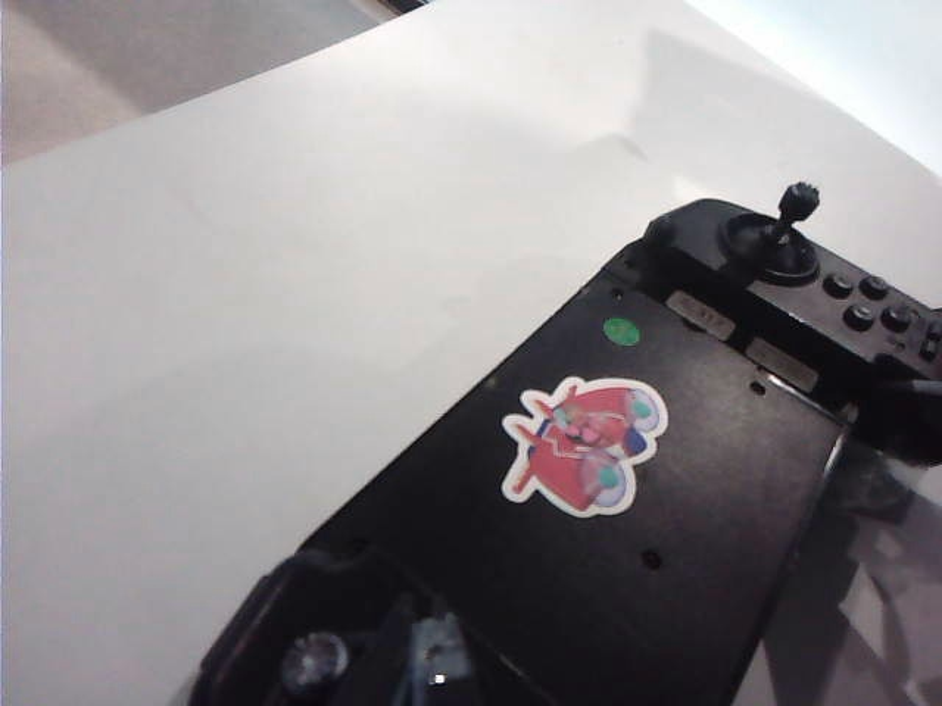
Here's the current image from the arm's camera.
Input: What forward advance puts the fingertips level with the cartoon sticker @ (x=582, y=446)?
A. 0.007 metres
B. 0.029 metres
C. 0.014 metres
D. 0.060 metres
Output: D
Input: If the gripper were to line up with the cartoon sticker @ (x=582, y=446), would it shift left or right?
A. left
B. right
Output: B
